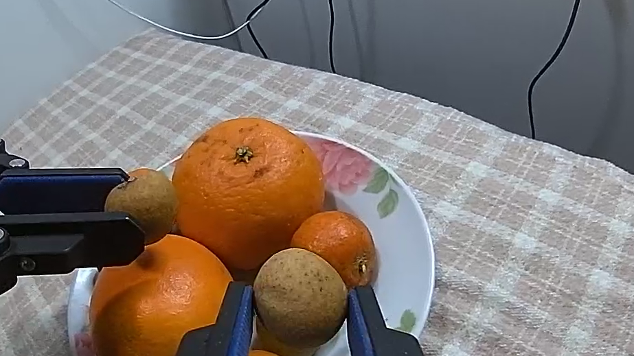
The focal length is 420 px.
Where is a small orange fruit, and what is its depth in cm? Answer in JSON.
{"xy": [340, 237], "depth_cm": 17.2}
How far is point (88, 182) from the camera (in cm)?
14.4
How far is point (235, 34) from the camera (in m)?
0.64
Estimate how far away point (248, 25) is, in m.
0.61
